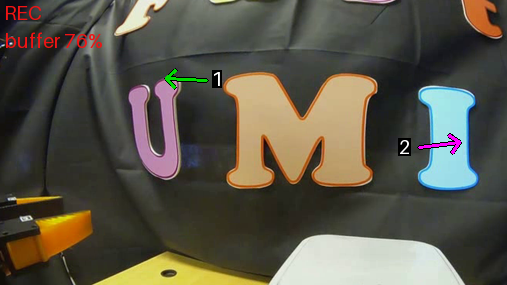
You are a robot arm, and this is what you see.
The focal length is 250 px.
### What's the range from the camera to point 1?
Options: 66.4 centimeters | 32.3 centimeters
66.4 centimeters

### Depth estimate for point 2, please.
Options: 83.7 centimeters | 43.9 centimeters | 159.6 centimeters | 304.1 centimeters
43.9 centimeters

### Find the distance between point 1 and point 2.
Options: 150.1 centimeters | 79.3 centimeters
79.3 centimeters

